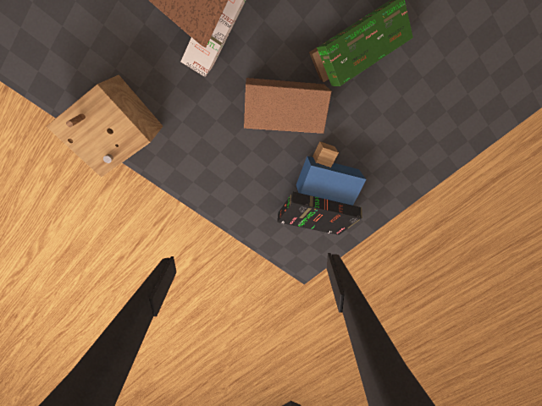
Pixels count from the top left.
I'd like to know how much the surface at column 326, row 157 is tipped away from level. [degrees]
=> 0 deg
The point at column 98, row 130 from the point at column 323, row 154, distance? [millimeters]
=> 334 millimetres
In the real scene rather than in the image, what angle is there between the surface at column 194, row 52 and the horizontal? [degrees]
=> 0 deg
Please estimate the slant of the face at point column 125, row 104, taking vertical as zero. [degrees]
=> 0 deg
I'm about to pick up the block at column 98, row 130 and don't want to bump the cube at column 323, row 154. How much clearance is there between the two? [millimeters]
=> 256 millimetres
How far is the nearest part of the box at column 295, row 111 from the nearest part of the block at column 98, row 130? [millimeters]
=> 132 millimetres
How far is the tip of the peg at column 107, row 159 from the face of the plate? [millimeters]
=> 7 millimetres
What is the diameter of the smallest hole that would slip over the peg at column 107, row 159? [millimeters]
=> 11 millimetres
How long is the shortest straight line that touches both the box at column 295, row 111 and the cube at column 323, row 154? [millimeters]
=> 32 millimetres
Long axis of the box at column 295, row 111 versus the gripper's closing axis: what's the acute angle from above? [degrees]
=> 6 deg
